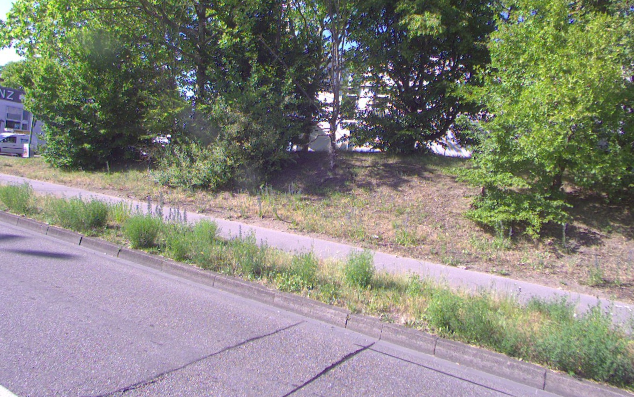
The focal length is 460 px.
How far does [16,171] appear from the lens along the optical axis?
17.1m

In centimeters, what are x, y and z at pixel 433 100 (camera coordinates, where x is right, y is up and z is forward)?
(348, 284, 1392)

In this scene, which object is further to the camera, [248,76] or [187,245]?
[248,76]

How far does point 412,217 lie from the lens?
11.2 metres

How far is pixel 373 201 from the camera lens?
1233cm

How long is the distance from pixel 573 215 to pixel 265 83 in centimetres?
1203

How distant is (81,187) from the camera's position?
48.5 ft

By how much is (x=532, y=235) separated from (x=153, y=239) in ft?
24.8

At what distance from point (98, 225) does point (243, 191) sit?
559 centimetres

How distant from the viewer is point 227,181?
13.7m

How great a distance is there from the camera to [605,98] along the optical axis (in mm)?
8827

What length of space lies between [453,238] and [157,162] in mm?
12015

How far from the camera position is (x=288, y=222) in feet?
36.8

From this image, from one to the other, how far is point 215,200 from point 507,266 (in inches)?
303

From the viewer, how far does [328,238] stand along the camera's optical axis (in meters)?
10.3

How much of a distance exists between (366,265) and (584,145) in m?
5.80

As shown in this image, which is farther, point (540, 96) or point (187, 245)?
point (540, 96)

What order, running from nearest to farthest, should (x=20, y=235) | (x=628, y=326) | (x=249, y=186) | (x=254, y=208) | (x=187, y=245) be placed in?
1. (x=628, y=326)
2. (x=187, y=245)
3. (x=20, y=235)
4. (x=254, y=208)
5. (x=249, y=186)

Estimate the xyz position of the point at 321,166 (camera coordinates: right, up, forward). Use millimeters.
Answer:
(144, 965, 14711)

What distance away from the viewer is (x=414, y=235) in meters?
10.0

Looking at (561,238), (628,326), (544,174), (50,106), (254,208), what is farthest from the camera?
(50,106)

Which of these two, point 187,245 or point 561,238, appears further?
point 561,238

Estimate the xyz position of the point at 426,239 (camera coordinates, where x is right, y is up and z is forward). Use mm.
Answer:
(2358, -838, 10114)
